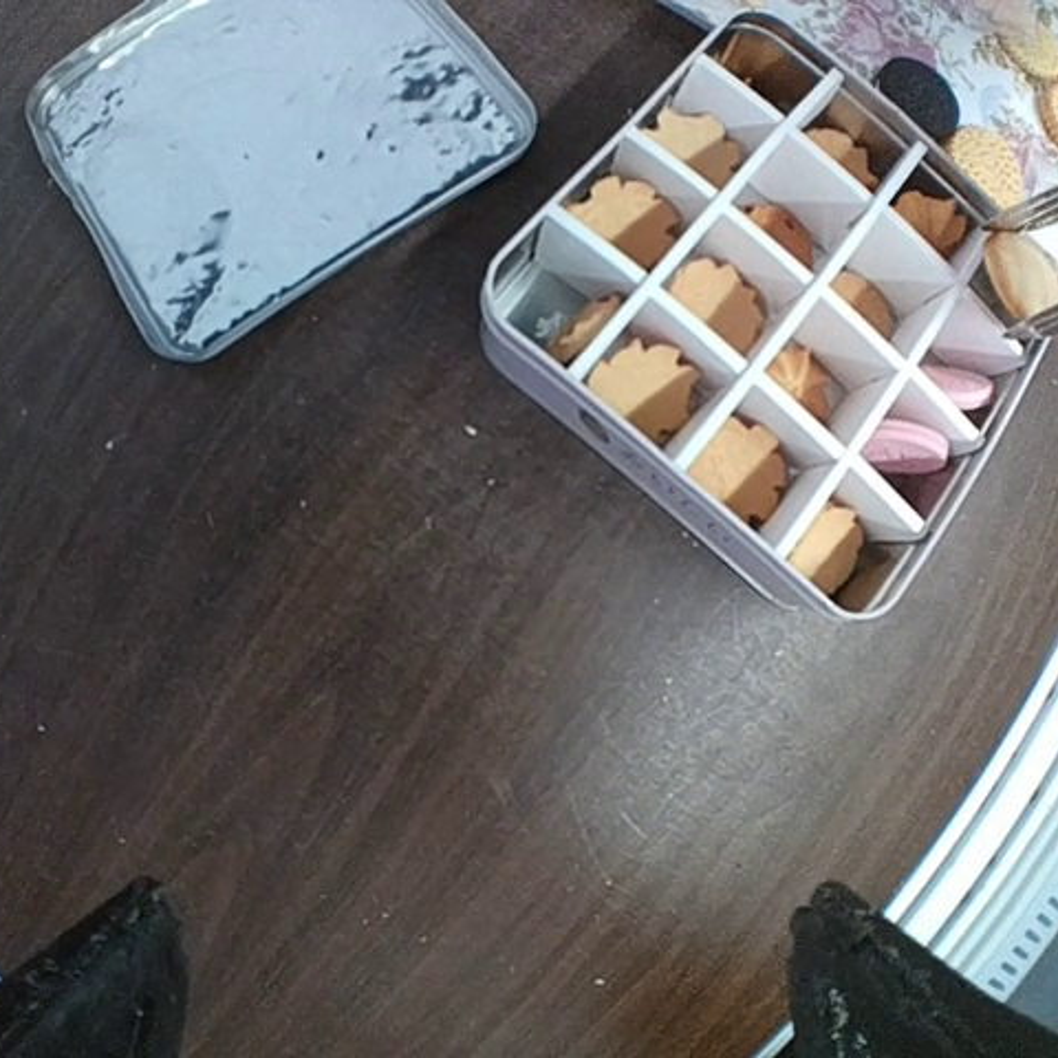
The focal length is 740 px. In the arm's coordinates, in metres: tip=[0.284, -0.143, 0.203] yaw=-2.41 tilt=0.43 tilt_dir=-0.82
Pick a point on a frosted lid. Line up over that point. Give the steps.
Frosted lid: at (236, 144)
Going straight down, the gripper lands at: (491, 689)
Error right in the image ≈ -0.112 m
Error up in the image ≈ 0.232 m
Image right, in the arm's axes = (cos(yaw), sin(yaw)) = (cos(-2.41), sin(-2.41)) = (-0.744, -0.668)
Image up, in the arm's axes = (-sin(yaw), cos(yaw)) = (0.668, -0.744)
Move = error right * image right + error up * image up = -0.112 * (-0.744, -0.668) + 0.232 * (0.668, -0.744) = (0.238, -0.098) m
New position = tip + move = (0.284, -0.143) + (0.238, -0.098) = (0.522, -0.241) m
Distance to move = sqrt(0.238^2 + (-0.098)^2) = 0.257 m
Lined up already (within 0.02 m)? 0.257 >= 0.02, so no
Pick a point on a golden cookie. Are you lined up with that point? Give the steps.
Golden cookie: at (644, 384)
Going straight down, the gripper lands at: (491, 689)
Error right in the image ≈ 0.055 m
Error up in the image ≈ 0.115 m
Image right, in the arm's axes = (cos(yaw), sin(yaw)) = (cos(-2.41), sin(-2.41)) = (-0.744, -0.668)
Image up, in the arm's axes = (-sin(yaw), cos(yaw)) = (0.668, -0.744)
Move = error right * image right + error up * image up = 0.055 * (-0.744, -0.668) + 0.115 * (0.668, -0.744) = (0.036, -0.122) m
New position = tip + move = (0.284, -0.143) + (0.036, -0.122) = (0.320, -0.265) m
Distance to move = sqrt(0.036^2 + (-0.122)^2) = 0.127 m
Lined up (within 0.02 m)? 0.127 >= 0.02, so no
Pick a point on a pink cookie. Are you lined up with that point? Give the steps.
Pink cookie: at (973, 391)
Going straight down, the gripper lands at: (491, 689)
Error right in the image ≈ 0.187 m
Error up in the image ≈ 0.117 m
Image right, in the arm's axes = (cos(yaw), sin(yaw)) = (cos(-2.41), sin(-2.41)) = (-0.744, -0.668)
Image up, in the arm's axes = (-sin(yaw), cos(yaw)) = (0.668, -0.744)
Move = error right * image right + error up * image up = 0.187 * (-0.744, -0.668) + 0.117 * (0.668, -0.744) = (-0.061, -0.212) m
New position = tip + move = (0.284, -0.143) + (-0.061, -0.212) = (0.223, -0.355) m
Distance to move = sqrt((-0.061)^2 + (-0.212)^2) = 0.221 m
Lined up (within 0.02 m)? 0.221 >= 0.02, so no
